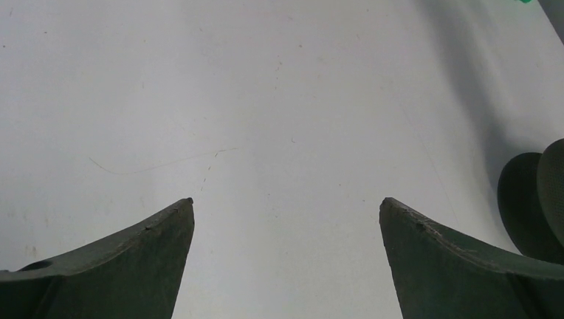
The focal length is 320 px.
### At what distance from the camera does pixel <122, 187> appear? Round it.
Looks like 36 cm.

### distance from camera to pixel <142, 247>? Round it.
Somewhere near 10 cm.

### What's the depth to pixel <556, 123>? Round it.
Its depth is about 56 cm.

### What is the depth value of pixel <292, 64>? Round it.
Maybe 46 cm.

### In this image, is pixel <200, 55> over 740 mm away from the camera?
No.

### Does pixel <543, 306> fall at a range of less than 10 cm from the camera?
Yes.

